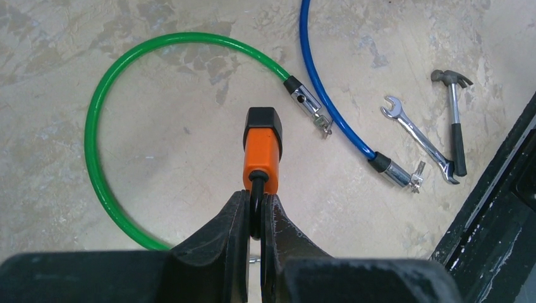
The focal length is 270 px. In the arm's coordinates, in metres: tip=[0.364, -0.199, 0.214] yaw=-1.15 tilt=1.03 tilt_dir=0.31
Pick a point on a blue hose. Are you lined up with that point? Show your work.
Blue hose: pixel (339, 121)
Spot straight below the gripper: (235, 200)
Gap right in the image ~ 0.135 m
Gap up in the image ~ 0.106 m
Image right, in the arm's axes = (cos(yaw), sin(yaw)) = (cos(-1.15), sin(-1.15)) = (0.408, -0.913)
Image up, in the arm's axes = (-sin(yaw), cos(yaw)) = (0.913, 0.408)
Move = gap right * image right + gap up * image up = 0.135 * (0.408, -0.913) + 0.106 * (0.913, 0.408) = (0.152, -0.080) m
Target = tip + move = (0.364, -0.199) + (0.152, -0.080) = (0.516, -0.279) m
Length of the move = sqrt(0.152**2 + (-0.080)**2) = 0.172 m
Lined up (within 0.02 m)? 0.172 >= 0.02, so no
